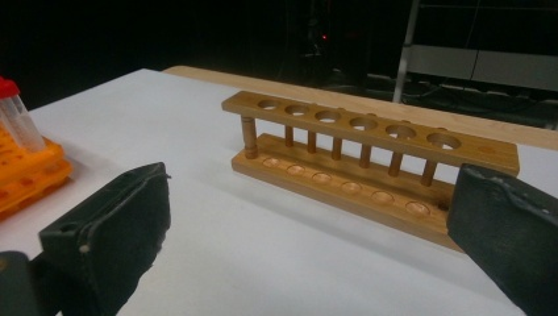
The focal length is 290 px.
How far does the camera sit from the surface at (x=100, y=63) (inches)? 42.9 in
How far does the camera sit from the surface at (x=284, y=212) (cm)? 27.4 cm
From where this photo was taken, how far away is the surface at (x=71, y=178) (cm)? 33.3 cm
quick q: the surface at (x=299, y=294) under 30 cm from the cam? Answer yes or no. yes
